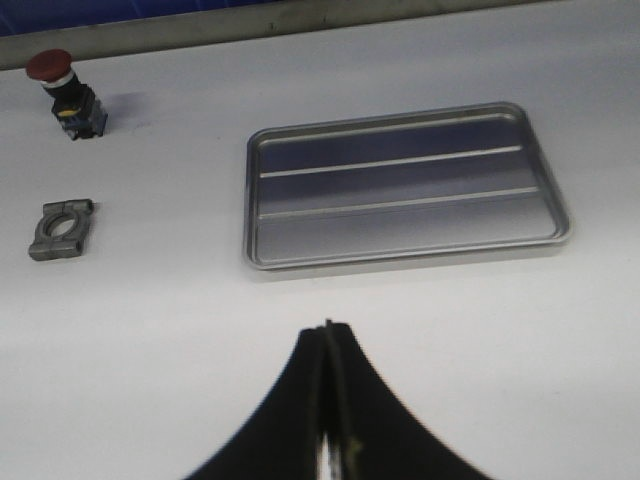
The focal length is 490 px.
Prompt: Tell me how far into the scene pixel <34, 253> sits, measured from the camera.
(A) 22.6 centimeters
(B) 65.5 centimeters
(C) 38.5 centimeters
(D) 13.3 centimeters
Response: (C) 38.5 centimeters

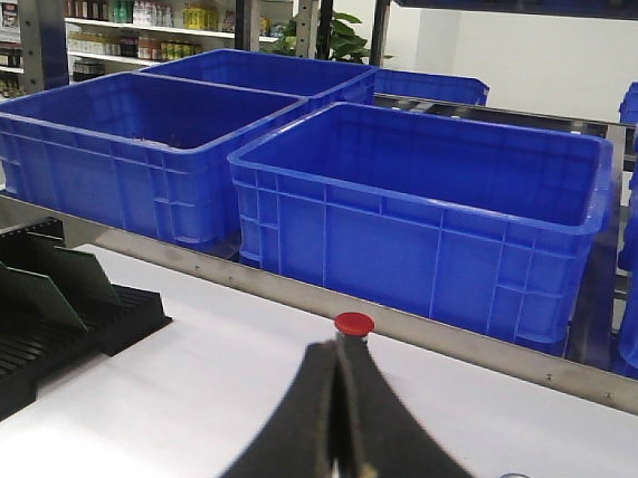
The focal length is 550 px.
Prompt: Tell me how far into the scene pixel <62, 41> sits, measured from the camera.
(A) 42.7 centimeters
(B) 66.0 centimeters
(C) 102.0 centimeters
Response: (C) 102.0 centimeters

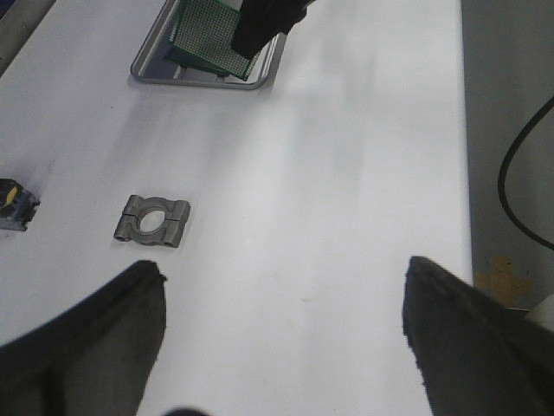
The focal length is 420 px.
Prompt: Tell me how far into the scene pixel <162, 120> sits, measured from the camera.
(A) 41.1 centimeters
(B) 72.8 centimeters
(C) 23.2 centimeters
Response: (A) 41.1 centimeters

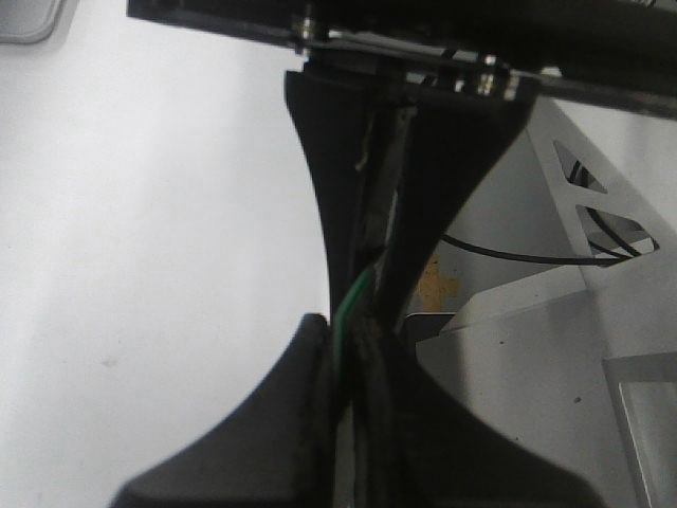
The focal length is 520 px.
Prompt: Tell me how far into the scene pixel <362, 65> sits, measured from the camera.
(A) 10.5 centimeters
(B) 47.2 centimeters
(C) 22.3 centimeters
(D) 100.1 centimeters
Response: (A) 10.5 centimeters

